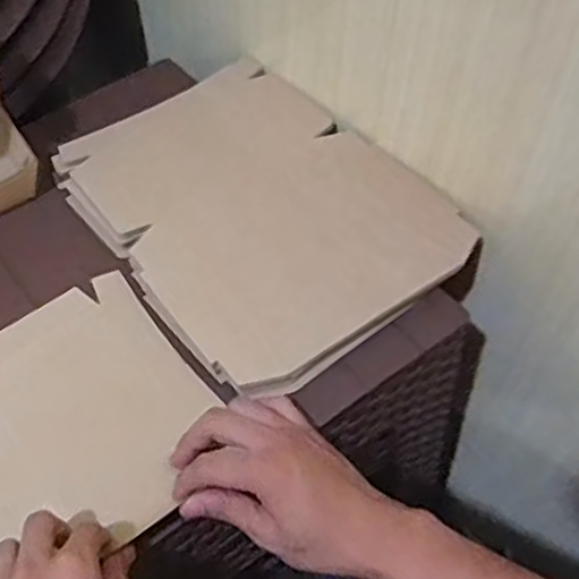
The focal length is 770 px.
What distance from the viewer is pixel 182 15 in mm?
854

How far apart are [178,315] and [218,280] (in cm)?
4.6

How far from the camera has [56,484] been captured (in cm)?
54.9

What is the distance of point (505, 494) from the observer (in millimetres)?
862

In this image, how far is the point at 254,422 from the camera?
52.0 cm

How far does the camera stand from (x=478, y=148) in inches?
24.72

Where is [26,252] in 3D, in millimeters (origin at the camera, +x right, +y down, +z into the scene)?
(-235, -33, 664)

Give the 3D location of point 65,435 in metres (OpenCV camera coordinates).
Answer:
(-0.170, 0.111, 0.572)

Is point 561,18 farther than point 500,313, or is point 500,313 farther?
point 500,313

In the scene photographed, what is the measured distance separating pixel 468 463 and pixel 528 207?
1.182ft

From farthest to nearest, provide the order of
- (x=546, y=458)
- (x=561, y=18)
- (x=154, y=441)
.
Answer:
(x=546, y=458)
(x=154, y=441)
(x=561, y=18)

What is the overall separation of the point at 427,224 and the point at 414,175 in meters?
0.056

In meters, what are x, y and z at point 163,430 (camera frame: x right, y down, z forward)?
(-0.095, 0.105, 0.575)

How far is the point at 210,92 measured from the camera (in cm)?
77.7

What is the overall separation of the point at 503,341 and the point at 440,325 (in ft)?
0.402

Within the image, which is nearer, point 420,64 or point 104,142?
point 420,64

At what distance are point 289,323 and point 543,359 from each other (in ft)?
0.774

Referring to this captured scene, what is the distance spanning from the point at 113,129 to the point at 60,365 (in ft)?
0.834

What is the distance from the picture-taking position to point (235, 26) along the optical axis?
2.601ft

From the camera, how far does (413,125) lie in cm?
67.3

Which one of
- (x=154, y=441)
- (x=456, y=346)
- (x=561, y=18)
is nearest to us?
(x=561, y=18)

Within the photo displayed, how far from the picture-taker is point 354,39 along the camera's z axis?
0.672 meters

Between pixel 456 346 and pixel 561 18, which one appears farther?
pixel 456 346
